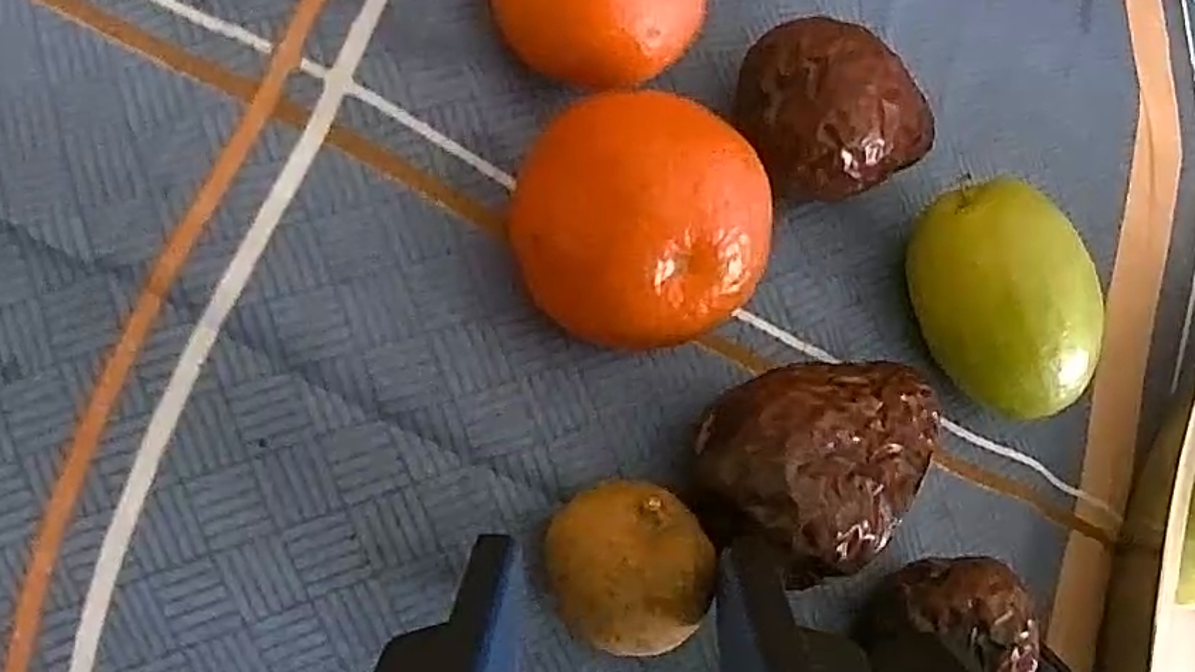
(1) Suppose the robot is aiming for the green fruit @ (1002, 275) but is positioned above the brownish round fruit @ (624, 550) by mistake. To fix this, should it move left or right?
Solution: Right.
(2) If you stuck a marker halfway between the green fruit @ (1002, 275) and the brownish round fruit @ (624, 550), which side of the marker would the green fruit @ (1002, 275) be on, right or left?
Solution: Right.
